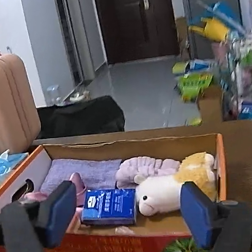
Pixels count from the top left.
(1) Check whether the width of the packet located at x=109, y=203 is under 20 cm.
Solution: yes
